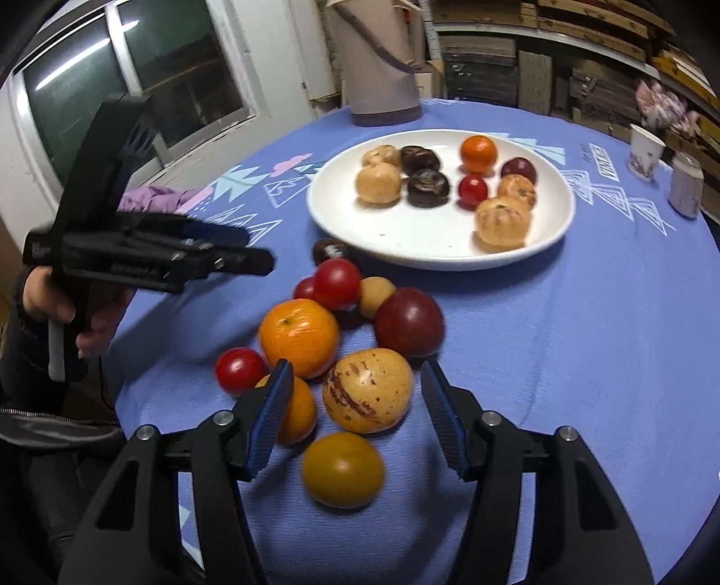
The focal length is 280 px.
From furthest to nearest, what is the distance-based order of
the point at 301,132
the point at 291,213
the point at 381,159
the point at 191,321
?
the point at 301,132 > the point at 291,213 > the point at 381,159 > the point at 191,321

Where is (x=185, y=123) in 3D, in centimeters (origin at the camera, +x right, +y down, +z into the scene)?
(-87.2, -88.6, 100.3)

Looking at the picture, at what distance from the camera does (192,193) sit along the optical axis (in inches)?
28.62

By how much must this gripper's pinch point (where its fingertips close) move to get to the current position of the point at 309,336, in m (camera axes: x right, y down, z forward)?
(-0.025, -0.016, 0.013)

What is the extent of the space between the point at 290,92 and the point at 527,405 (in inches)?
66.77

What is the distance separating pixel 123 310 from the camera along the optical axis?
146 mm

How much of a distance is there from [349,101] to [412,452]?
632 millimetres

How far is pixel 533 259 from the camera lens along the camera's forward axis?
0.607ft

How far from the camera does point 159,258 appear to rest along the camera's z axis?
105 mm

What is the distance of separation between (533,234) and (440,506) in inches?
7.97

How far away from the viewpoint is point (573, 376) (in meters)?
0.12

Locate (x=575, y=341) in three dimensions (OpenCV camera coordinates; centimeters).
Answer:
(14.1, 2.9, 13.4)

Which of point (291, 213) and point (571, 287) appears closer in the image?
point (571, 287)

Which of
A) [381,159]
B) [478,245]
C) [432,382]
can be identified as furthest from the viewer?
[381,159]

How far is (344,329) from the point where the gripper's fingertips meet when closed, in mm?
55

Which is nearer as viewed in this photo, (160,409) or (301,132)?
(160,409)

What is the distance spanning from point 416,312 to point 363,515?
0.11m

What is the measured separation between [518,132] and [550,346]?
0.43m

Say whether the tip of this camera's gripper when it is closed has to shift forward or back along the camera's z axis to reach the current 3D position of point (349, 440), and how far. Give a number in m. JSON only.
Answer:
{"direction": "back", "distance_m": 0.022}

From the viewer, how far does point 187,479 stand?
0.399 feet

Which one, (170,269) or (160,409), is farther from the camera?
(160,409)

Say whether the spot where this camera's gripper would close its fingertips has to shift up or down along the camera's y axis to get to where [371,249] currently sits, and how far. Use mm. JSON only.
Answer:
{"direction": "up", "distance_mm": 66}

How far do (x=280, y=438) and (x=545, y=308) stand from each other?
18.0 centimetres

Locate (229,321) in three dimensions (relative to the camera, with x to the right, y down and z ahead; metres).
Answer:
(-0.103, 0.021, 0.207)

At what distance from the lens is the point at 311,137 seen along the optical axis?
0.51 m

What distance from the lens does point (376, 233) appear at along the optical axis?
229 millimetres

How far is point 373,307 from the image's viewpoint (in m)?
0.17
